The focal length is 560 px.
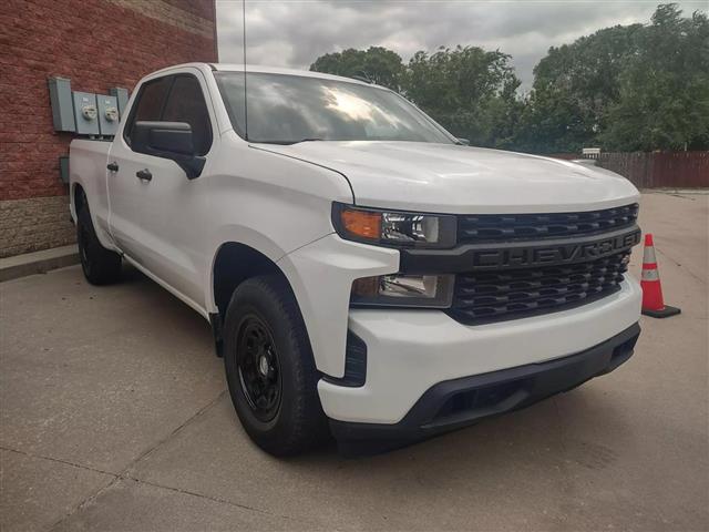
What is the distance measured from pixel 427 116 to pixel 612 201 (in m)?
1.87

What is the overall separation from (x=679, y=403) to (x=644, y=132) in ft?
112

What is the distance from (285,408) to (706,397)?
2.62 metres

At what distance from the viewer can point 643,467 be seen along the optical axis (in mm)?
2607

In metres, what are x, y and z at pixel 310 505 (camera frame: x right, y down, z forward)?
(-0.18, 0.98, 2.27)

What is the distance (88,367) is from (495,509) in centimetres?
267

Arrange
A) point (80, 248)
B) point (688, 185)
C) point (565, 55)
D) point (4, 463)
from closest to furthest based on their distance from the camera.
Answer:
point (4, 463) → point (80, 248) → point (688, 185) → point (565, 55)

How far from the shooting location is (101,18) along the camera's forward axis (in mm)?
7543

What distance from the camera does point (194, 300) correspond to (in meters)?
3.26

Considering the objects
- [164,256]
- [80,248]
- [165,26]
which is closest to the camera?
[164,256]

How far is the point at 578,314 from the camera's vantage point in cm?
233

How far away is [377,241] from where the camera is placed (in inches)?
77.8

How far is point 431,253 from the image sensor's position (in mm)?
1960

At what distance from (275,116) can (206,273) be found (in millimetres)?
933

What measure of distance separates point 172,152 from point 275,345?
142 centimetres

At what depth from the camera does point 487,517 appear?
222 cm

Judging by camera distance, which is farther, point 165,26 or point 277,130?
point 165,26

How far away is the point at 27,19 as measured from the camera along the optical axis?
6.48 meters

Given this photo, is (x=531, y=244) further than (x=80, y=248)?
No

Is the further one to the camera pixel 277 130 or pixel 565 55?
pixel 565 55

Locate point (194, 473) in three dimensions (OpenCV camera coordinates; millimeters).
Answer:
(-709, 920, 2475)

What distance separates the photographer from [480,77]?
54562mm

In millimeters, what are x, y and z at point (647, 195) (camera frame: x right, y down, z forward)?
(12313, -2956, 23469)
